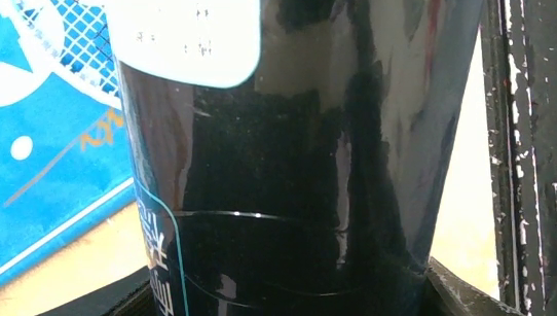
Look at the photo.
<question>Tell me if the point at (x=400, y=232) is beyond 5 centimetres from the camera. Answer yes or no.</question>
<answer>yes</answer>
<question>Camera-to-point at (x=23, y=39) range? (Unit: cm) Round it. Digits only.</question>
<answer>33</answer>
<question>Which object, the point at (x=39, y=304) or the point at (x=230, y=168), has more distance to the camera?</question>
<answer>point at (x=39, y=304)</answer>
